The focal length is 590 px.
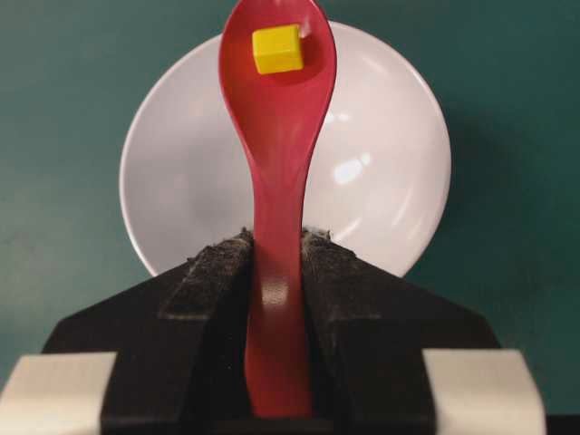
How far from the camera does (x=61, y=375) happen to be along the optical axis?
0.079m

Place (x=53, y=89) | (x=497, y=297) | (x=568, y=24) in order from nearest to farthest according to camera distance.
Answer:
(x=497, y=297) → (x=568, y=24) → (x=53, y=89)

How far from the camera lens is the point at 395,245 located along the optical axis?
26.9cm

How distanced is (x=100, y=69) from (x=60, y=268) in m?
0.129

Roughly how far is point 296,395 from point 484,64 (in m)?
0.252

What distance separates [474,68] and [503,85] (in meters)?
0.019

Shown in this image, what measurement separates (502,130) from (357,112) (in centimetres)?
8.1

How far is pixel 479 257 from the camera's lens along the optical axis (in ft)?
0.987

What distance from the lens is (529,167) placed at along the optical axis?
0.311 m

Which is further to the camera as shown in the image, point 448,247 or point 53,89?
point 53,89

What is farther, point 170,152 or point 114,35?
point 114,35

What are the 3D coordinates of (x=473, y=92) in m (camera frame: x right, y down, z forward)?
(0.105, -0.074, 0.328)

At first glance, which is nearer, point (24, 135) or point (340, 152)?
point (340, 152)

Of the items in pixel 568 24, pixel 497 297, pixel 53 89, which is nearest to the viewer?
pixel 497 297

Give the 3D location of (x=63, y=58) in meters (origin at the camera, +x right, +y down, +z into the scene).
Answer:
(-0.142, -0.107, 0.377)

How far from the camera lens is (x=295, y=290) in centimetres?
15.5

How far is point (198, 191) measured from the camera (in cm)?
31.1

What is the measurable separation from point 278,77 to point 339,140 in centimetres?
15.3

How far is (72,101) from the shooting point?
366 millimetres

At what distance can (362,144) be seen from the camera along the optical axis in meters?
0.310

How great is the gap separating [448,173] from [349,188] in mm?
65

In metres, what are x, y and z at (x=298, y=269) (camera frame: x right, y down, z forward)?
(0.003, 0.012, 0.156)

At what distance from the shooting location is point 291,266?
0.156 meters
